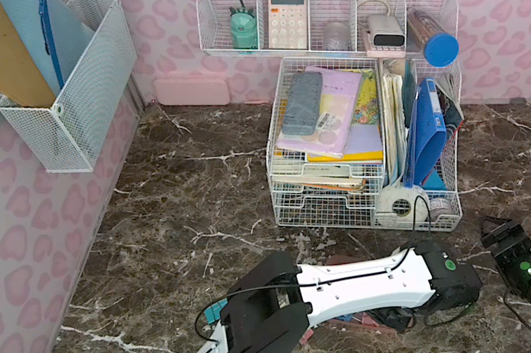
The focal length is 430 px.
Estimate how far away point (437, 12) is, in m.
1.017
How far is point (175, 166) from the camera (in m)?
1.100
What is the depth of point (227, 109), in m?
1.229
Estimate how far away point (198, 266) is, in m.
0.928
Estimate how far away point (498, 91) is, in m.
1.246
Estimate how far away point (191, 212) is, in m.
1.014
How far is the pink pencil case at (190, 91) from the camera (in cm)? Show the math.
Real size ≈ 21.6 cm
Edges: (152, 91), (229, 91)
Size in pixels = 229 − 152 = 77 px
Depth = focal length × real size / size in pixels = 430 × 21.6 / 77 = 120.6 cm
